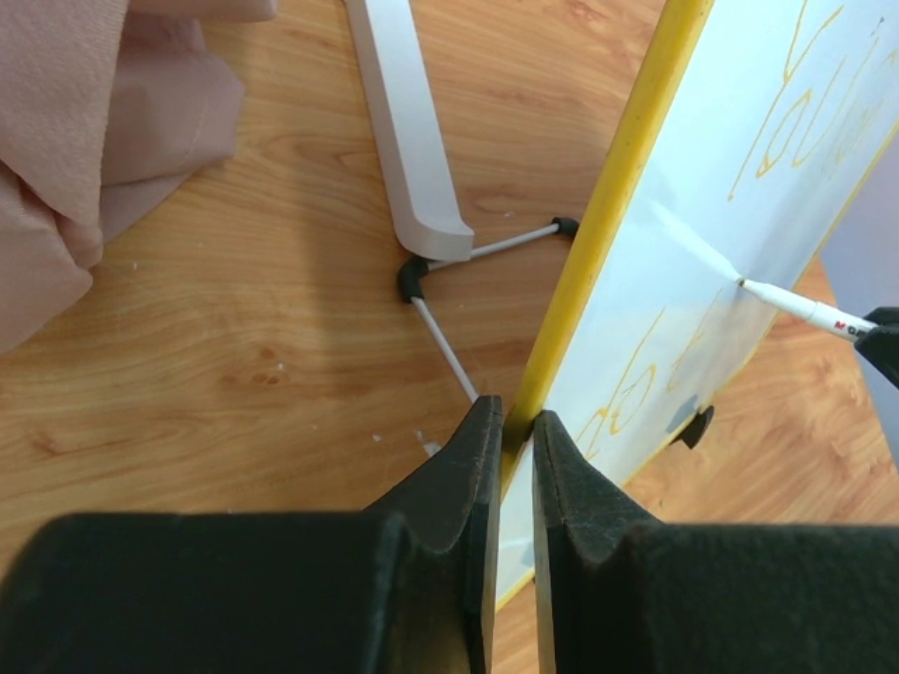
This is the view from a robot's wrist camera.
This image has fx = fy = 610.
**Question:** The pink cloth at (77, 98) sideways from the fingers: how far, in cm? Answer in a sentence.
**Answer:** For the fingers to line up with the pink cloth at (77, 98), the hand should shift 8.7 centimeters to the left.

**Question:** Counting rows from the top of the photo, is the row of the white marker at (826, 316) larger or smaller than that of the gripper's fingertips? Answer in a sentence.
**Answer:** The row number is smaller for the white marker at (826, 316).

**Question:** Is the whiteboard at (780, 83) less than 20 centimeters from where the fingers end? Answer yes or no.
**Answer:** yes

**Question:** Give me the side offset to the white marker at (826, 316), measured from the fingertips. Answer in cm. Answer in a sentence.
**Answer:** Measured sideways from the fingers, the position of the white marker at (826, 316) is 12.2 centimeters to the right.

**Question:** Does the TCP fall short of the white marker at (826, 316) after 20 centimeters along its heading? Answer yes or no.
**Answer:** no

